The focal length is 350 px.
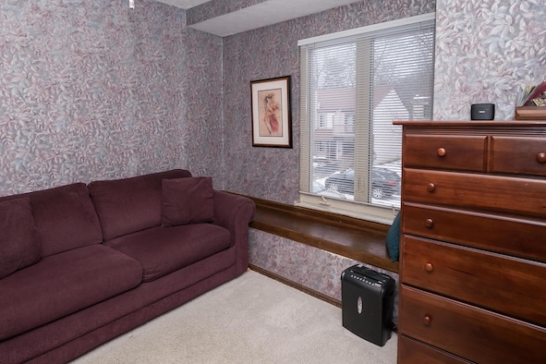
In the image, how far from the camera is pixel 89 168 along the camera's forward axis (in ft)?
10.3

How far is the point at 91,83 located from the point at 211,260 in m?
1.90

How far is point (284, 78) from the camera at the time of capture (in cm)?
355

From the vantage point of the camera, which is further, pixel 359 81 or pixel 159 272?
pixel 359 81

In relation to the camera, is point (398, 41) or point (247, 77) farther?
point (247, 77)

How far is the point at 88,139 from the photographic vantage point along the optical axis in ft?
10.2

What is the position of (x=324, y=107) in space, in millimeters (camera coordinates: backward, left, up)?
(-3315, -497, 715)

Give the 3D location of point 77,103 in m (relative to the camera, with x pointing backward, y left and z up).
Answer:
(-3.01, 1.71, 0.69)

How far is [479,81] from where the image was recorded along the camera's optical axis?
1888 mm

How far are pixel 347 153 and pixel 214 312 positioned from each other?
5.82 feet

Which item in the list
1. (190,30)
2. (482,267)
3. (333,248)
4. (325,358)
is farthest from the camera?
(190,30)

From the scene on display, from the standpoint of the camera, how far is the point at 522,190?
1427mm

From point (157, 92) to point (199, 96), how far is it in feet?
1.71

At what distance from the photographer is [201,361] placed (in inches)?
83.2

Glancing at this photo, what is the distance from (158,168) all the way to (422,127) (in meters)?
2.82

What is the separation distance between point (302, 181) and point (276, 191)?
1.27ft

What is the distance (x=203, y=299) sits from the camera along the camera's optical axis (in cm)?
283

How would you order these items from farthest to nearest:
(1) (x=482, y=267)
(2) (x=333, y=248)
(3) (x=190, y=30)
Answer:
(3) (x=190, y=30) > (2) (x=333, y=248) > (1) (x=482, y=267)

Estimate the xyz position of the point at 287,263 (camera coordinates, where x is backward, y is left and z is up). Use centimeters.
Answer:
(-307, -13, -72)

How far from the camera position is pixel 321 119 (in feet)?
11.0

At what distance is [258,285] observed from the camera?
3.06m

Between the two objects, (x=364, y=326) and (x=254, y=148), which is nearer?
(x=364, y=326)

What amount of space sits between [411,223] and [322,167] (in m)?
1.73
